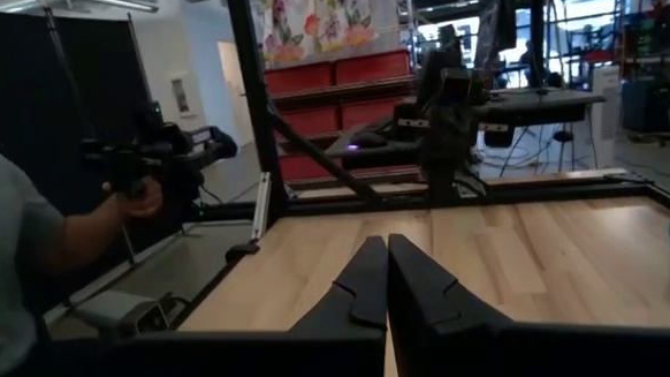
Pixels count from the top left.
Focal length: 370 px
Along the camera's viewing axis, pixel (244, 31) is 72.3 centimeters out.
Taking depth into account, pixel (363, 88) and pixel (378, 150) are 157.1 centimeters apart.
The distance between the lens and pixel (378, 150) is 106.8 centimeters.
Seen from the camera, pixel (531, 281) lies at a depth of 47.3 centimeters.
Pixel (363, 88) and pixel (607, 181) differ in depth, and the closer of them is pixel (607, 181).
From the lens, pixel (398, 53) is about 253.3 centimeters away.
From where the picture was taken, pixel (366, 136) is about 112.1 centimeters away.
